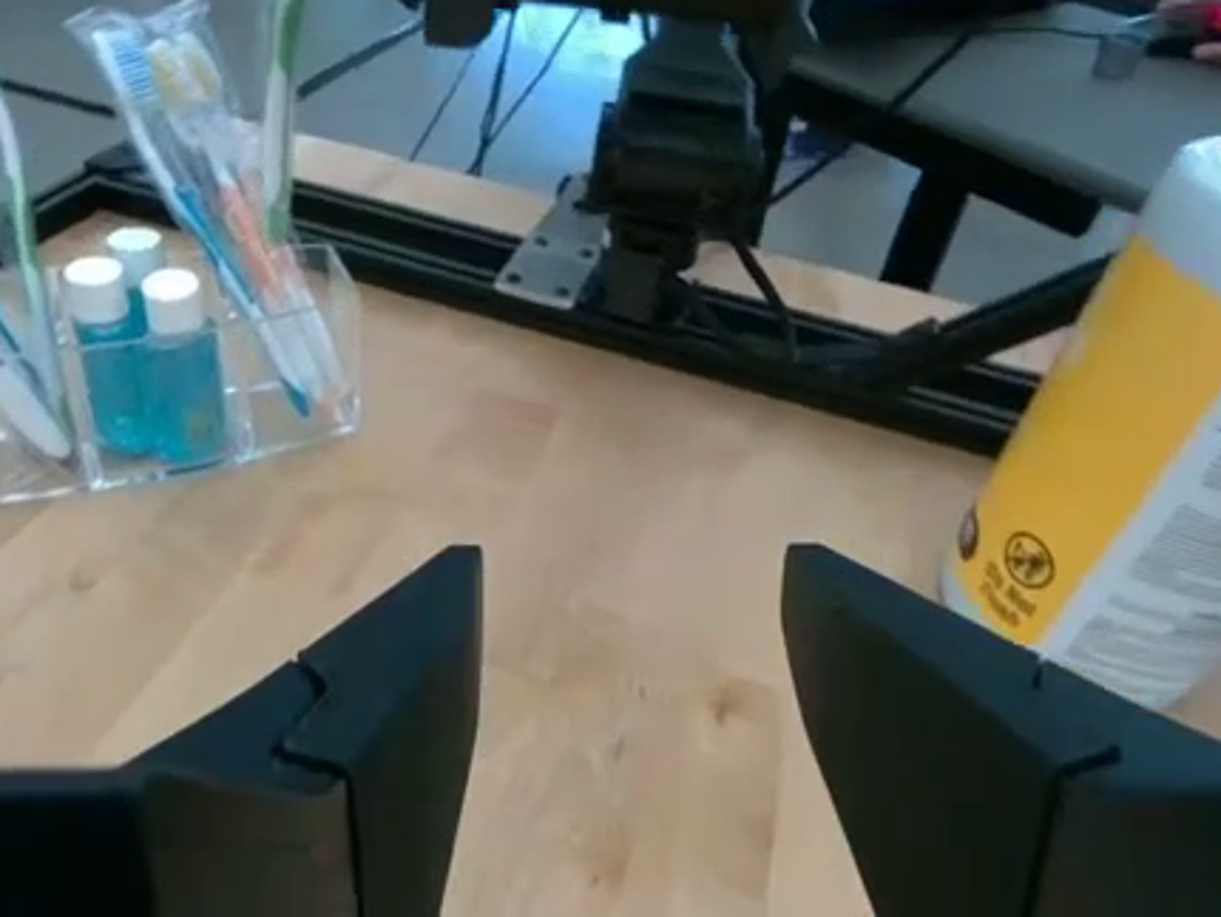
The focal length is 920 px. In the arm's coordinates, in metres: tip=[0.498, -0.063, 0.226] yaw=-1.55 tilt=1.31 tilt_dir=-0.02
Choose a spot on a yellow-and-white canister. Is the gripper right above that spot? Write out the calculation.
Yellow-and-white canister: at (1179, 421)
Going straight down, the gripper lands: below the picture
Error right in the picture: about 0.214 m
Error up in the picture: about 0.170 m
Picture right, in the arm's axes = (cos(yaw), sin(yaw)) = (cos(-1.55), sin(-1.55)) = (0.021, -1.000)
Picture up, in the arm's axes = (-sin(yaw), cos(yaw)) = (1.000, 0.021)
Move = error right * picture right + error up * picture up = 0.214 * (0.021, -1.000) + 0.170 * (1.000, 0.021) = (0.174, -0.210) m
New position = tip + move = (0.498, -0.063) + (0.174, -0.210) = (0.672, -0.273) m
Distance to move = sqrt(0.174^2 + (-0.210)^2) = 0.273 m
Lined up (within 0.02 m)? 0.273 >= 0.02, so no
